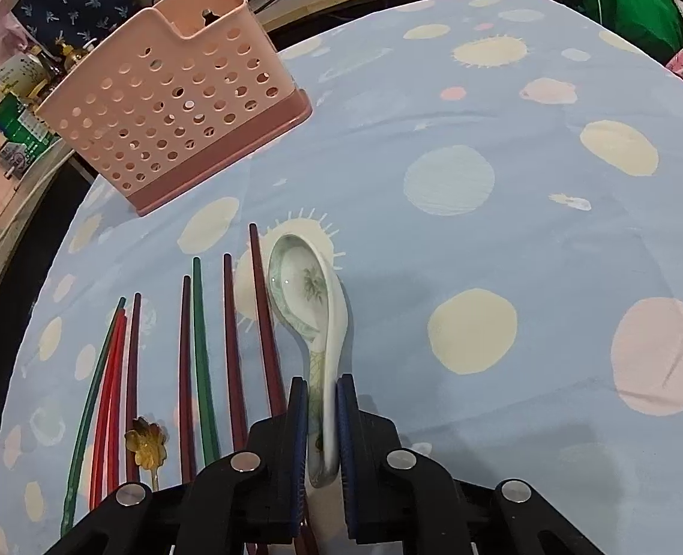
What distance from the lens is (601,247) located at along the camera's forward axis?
12.8cm

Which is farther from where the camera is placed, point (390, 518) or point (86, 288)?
point (86, 288)

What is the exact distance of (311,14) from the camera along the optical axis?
443mm

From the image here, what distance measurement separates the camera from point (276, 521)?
0.06m

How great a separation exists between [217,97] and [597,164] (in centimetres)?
25.0

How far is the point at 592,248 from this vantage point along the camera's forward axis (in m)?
0.13

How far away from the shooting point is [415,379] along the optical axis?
13.4 cm

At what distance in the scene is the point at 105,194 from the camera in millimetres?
393

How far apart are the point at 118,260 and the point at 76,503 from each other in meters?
0.20

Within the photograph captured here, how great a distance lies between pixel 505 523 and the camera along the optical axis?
0.05 m

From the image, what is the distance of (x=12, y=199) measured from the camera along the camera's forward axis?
49.7 cm

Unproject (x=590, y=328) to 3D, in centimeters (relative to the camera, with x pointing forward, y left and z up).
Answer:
(11.5, -9.3, -1.8)

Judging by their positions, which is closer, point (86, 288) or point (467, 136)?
point (467, 136)

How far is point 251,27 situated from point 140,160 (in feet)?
0.46

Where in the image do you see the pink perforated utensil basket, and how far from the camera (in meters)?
(176, 115), 0.242 meters

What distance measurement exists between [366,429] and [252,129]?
250 mm

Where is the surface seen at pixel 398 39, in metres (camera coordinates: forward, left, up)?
(0.306, -0.058, 0.231)

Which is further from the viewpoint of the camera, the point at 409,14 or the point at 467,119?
the point at 409,14

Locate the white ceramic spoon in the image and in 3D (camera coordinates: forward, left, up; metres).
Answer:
(308, 289), at (0.171, 0.015, -0.006)
